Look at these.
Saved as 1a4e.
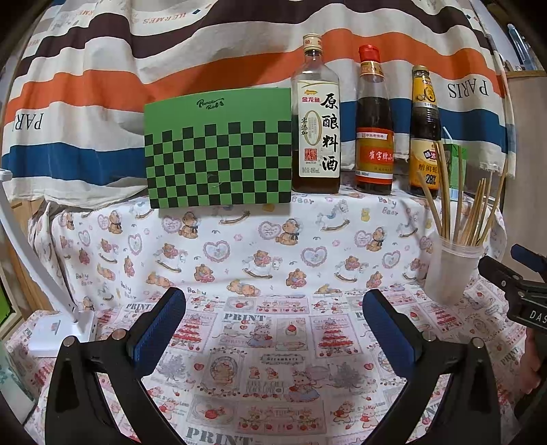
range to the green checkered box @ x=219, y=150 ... 21.0 centimeters
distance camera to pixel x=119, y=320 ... 23.3 centimeters
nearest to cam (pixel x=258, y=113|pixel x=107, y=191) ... Pixel x=258, y=113
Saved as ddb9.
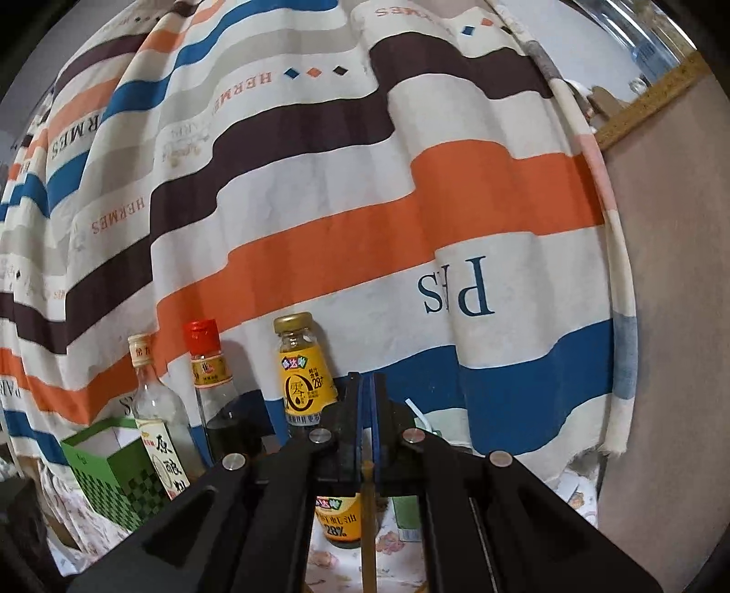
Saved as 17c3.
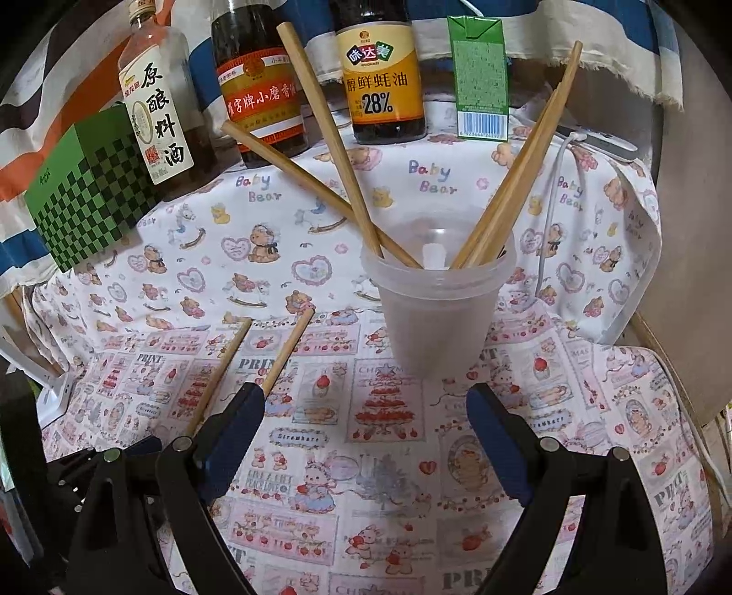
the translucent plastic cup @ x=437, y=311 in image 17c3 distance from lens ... 14.6 centimeters
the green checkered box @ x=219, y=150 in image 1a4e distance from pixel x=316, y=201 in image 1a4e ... 13.2 centimeters
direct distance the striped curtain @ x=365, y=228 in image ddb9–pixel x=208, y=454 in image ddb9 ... 30.3 centimeters
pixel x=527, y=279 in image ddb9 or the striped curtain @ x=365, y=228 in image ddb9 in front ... Pixel x=527, y=279 in image ddb9
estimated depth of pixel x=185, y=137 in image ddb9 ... 24.4 centimeters
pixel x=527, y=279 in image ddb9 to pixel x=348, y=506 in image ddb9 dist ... 23.2 centimeters
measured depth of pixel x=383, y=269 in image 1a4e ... 29.8 centimeters
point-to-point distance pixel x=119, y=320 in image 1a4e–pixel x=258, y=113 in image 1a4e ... 34.1 centimeters
